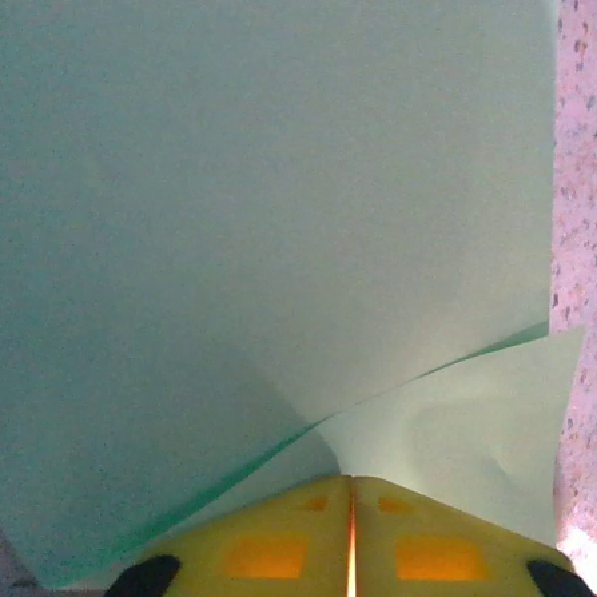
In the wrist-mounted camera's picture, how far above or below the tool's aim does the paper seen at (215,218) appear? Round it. Approximately 2 inches up.
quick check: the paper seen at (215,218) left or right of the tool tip Left for the paper seen at (215,218).
